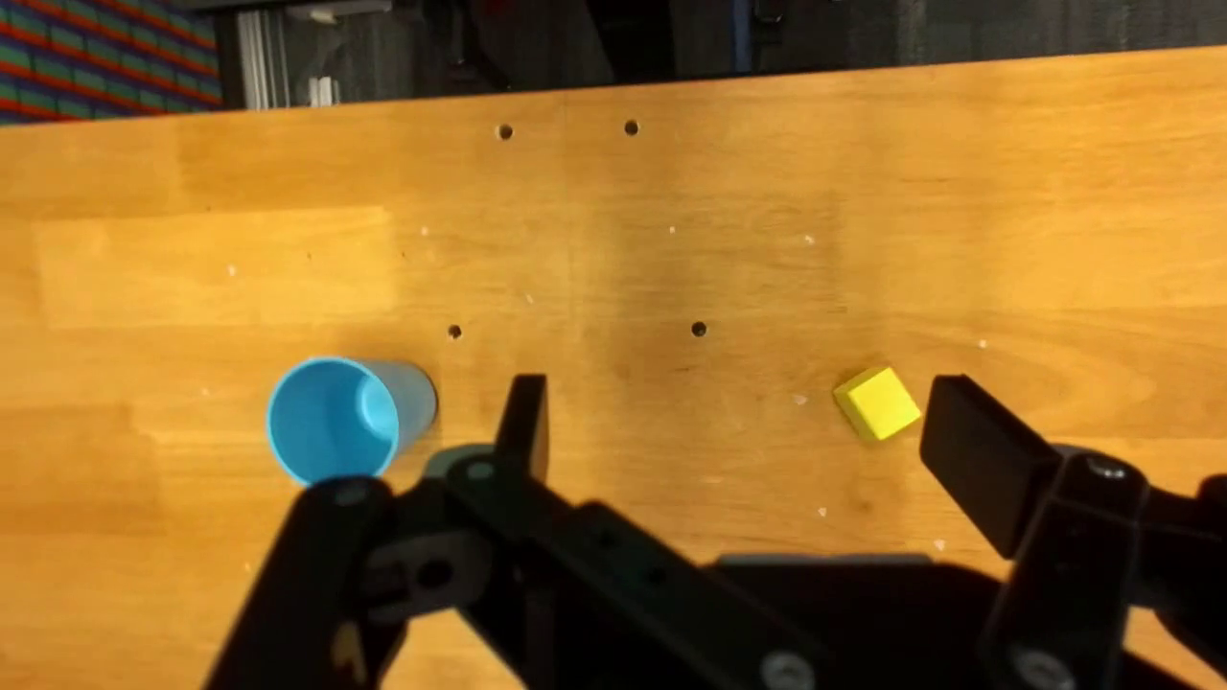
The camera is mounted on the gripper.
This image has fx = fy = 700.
Where in the image can you see the block? Don't guess: give 'can't see it' if it isn't shown.
(880, 402)
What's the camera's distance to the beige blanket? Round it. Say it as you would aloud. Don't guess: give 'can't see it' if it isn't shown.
can't see it
